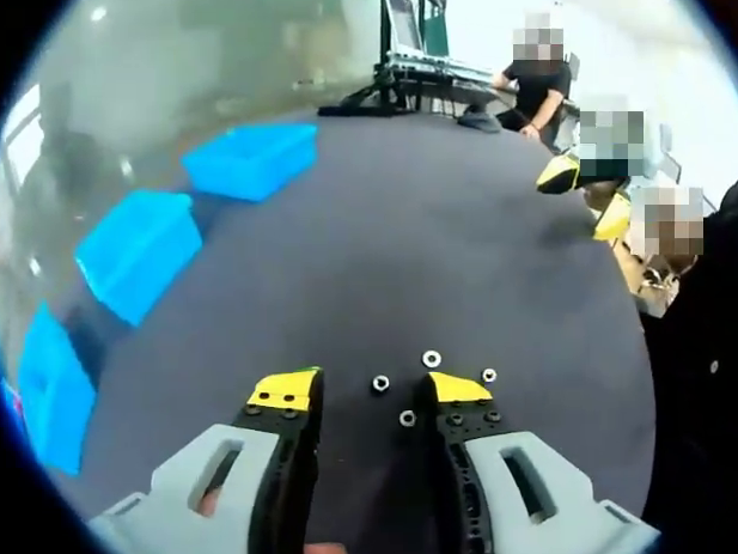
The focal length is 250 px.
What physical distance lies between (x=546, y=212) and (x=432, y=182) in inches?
5.59

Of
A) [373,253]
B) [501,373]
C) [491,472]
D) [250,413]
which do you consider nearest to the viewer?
[491,472]

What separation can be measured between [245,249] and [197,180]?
6.92 inches

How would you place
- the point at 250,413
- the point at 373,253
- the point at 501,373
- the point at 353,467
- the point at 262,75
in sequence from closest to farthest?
the point at 250,413 < the point at 353,467 < the point at 501,373 < the point at 373,253 < the point at 262,75

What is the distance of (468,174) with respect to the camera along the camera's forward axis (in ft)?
0.949

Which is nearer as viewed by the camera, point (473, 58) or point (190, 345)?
point (190, 345)

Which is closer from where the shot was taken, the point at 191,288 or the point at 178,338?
the point at 178,338

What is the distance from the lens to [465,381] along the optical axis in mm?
93

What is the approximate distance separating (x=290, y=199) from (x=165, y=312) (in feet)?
0.552

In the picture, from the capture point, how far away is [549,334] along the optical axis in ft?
0.459

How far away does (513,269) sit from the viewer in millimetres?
180

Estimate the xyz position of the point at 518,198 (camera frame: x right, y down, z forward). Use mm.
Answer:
(177, -93, 254)

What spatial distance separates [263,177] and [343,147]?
6.26 inches

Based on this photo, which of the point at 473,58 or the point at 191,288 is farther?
the point at 473,58

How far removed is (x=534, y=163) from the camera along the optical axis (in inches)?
13.32

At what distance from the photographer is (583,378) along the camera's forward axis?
0.374ft

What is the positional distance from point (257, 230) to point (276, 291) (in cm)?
8.1

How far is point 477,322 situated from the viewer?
15.1 cm

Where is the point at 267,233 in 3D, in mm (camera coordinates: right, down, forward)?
(-92, -38, 214)

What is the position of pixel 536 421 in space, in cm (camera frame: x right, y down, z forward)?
(9.4, 8.4, 10.4)

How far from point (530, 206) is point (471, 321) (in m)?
0.186

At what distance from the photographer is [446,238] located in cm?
20.4

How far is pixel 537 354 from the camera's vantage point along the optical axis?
13.2 centimetres
